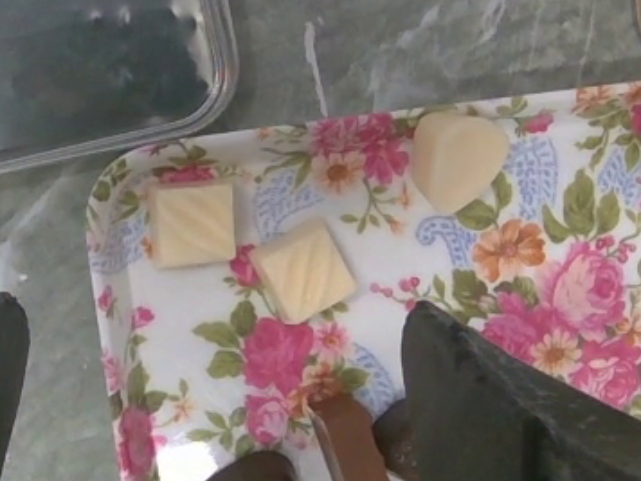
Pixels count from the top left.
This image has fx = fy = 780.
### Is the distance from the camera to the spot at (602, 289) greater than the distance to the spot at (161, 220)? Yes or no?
yes

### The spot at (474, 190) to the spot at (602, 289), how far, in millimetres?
Close to 65 millimetres.

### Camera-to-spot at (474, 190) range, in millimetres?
Somewhere near 250 millimetres.

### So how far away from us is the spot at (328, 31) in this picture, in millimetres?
Looks like 252 millimetres.

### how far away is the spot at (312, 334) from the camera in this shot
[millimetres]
It's about 257 millimetres away.

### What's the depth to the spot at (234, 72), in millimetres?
It's 243 millimetres away.

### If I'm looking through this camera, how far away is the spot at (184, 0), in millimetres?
About 237 millimetres from the camera.

